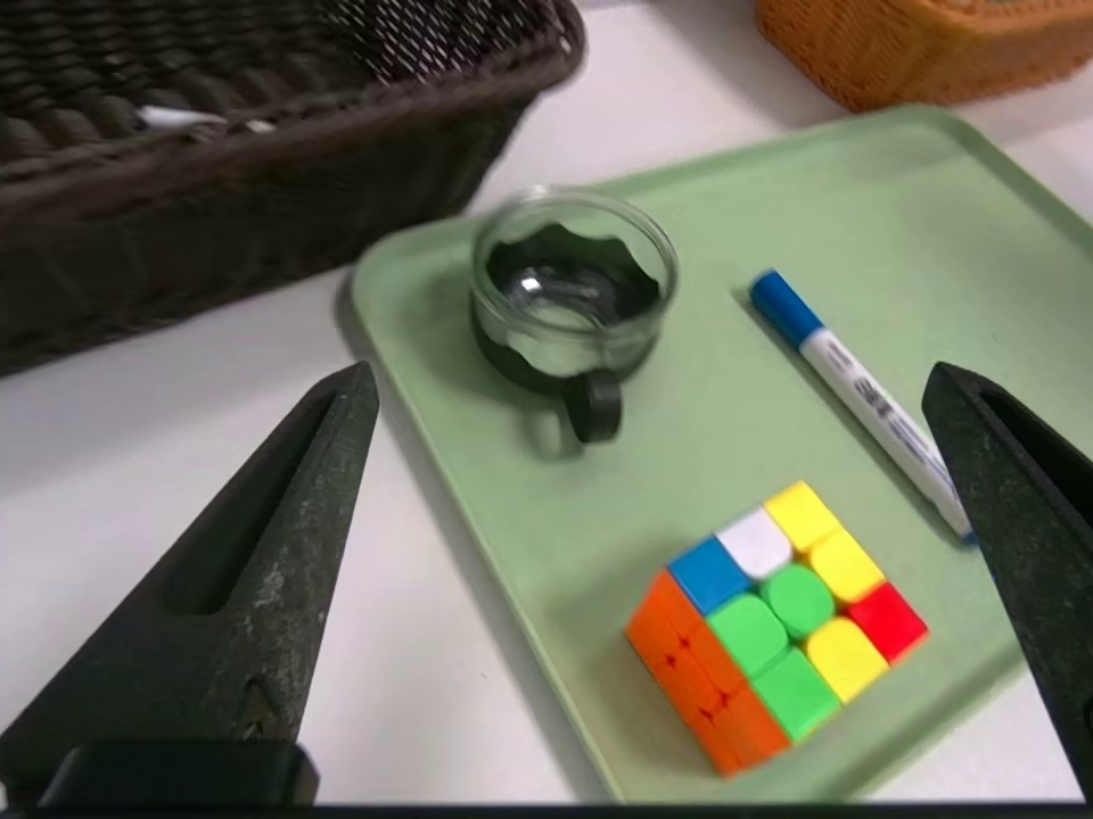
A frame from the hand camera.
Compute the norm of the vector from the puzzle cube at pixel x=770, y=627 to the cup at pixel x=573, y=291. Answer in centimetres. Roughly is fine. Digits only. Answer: 17
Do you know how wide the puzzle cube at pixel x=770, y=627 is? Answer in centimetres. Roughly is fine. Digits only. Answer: 5
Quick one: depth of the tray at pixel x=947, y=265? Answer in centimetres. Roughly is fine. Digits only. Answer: 38
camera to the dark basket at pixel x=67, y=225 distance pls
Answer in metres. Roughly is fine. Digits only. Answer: 0.20
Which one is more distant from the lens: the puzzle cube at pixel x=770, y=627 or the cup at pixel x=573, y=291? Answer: cup
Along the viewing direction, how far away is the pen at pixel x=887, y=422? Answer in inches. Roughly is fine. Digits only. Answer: 12
